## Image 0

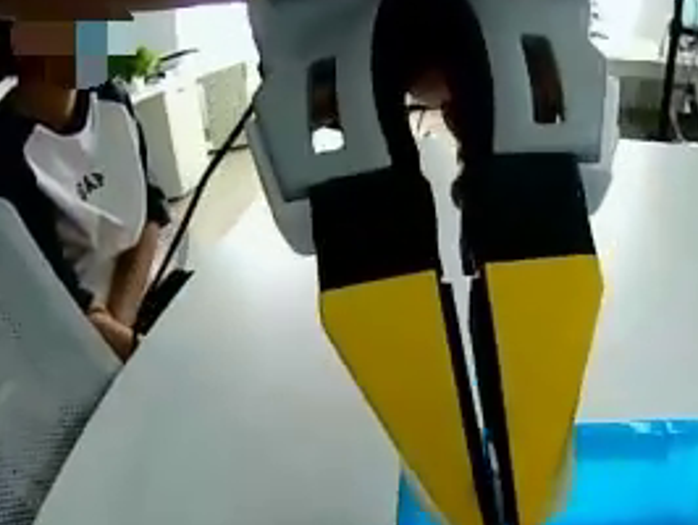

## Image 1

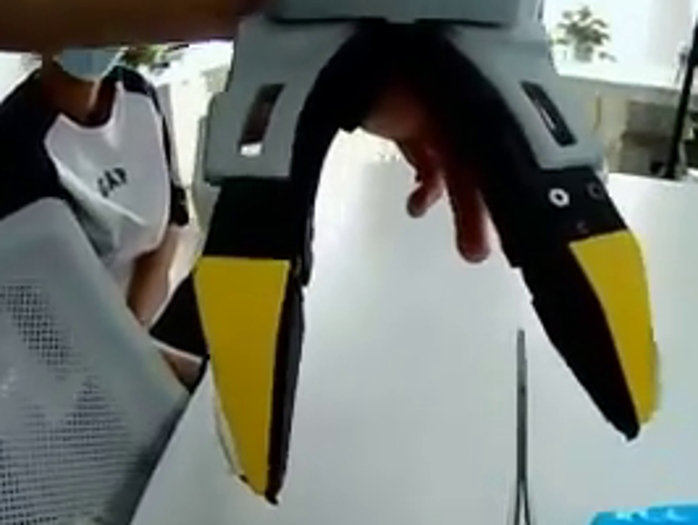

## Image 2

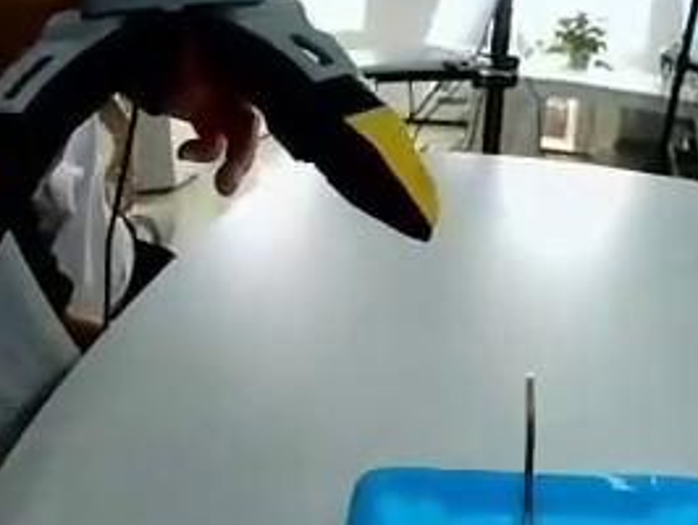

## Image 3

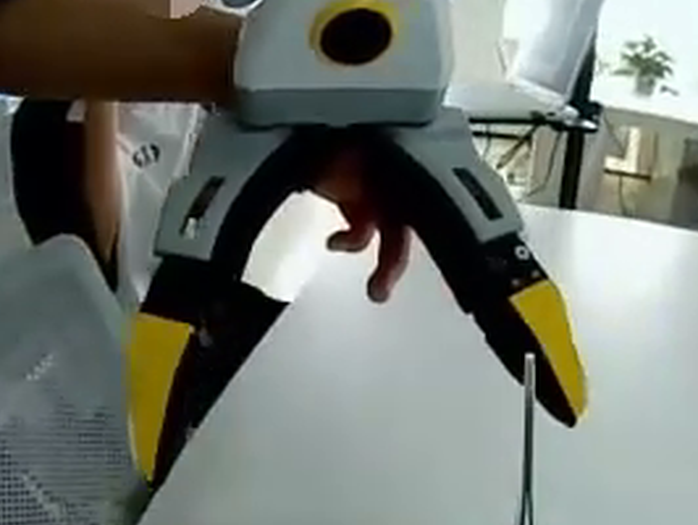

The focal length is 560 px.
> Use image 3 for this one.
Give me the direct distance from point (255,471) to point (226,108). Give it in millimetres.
214 mm
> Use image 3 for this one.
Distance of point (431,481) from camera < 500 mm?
Yes
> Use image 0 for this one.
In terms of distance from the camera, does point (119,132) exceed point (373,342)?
Yes
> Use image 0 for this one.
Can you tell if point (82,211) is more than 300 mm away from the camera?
Yes
